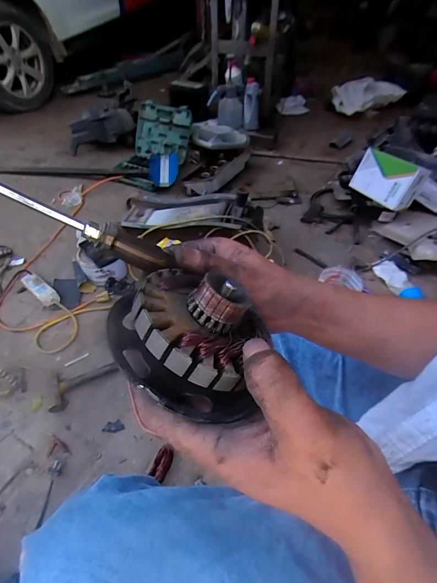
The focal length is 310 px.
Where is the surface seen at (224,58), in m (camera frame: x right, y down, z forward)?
(0.035, -1.305, 1.760)

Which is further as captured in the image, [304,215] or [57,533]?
[304,215]

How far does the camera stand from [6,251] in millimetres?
1183

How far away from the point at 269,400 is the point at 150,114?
180.9 centimetres

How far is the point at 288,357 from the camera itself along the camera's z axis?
431mm

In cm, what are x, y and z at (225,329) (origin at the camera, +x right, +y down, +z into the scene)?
(0.4, 2.2, 17.9)

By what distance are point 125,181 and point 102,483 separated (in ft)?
4.64

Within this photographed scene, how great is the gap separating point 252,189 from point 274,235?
0.32 metres

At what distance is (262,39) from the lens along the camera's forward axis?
1644mm

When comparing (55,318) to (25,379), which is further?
(55,318)

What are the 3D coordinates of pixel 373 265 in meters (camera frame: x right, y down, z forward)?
(0.543, -0.089, 1.097)

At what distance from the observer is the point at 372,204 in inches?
45.22

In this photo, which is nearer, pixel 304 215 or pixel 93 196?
pixel 304 215

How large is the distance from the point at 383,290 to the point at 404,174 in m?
0.38

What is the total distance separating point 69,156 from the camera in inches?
69.79

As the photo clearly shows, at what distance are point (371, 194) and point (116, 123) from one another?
1.32m

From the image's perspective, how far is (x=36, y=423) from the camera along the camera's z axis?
0.78 m

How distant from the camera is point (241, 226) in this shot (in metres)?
1.06

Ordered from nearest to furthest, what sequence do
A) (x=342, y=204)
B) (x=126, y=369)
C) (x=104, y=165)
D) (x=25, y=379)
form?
1. (x=126, y=369)
2. (x=25, y=379)
3. (x=342, y=204)
4. (x=104, y=165)

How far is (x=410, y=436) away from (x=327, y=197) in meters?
1.28

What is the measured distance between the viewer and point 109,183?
1.48m

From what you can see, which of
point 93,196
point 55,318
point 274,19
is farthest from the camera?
point 274,19

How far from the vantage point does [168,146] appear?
1619 millimetres
